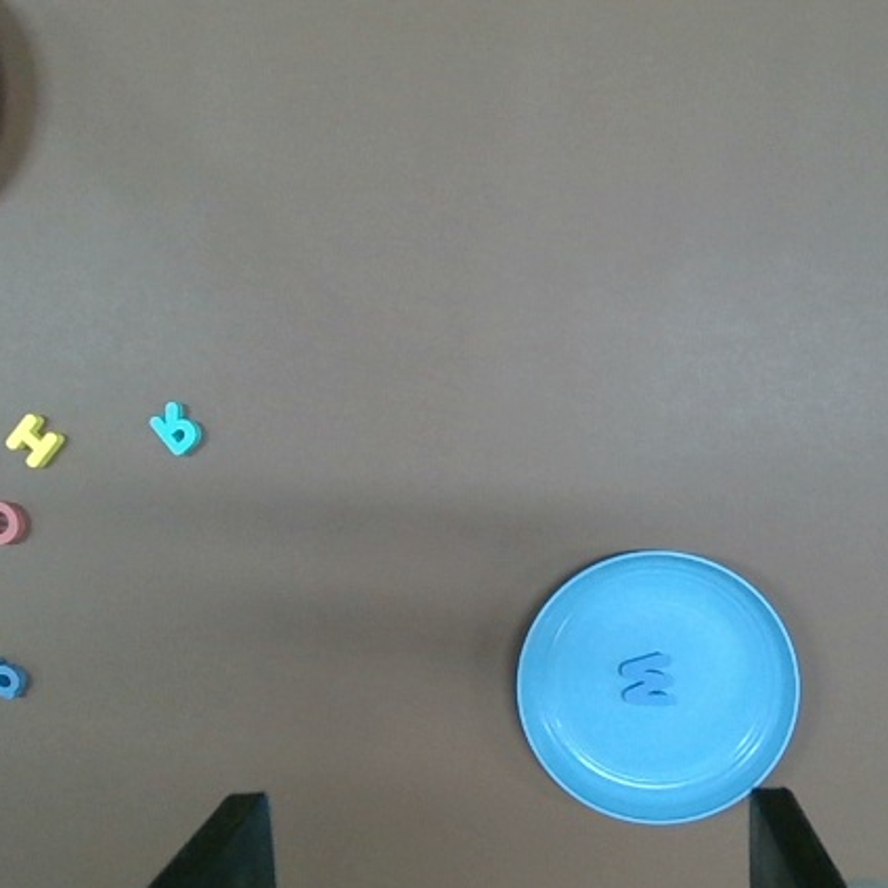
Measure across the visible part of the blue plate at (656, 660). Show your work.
Physical size ≈ 19.7 cm
Opposite edges: (560, 784), (754, 590)
Apparent size = √((754 - 560)² + (784 - 590)²) = 274 px
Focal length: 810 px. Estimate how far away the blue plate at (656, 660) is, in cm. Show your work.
Distance = focal length · physical size / apparent size = 810 · 19.7 / 274 = 58.2 cm
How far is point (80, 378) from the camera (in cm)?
59.9
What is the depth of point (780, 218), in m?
0.556
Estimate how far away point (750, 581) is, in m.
0.581
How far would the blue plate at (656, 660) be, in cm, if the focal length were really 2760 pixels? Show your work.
Distance = focal length · physical size / apparent size = 2760 · 19.7 / 274 = 198.4 cm
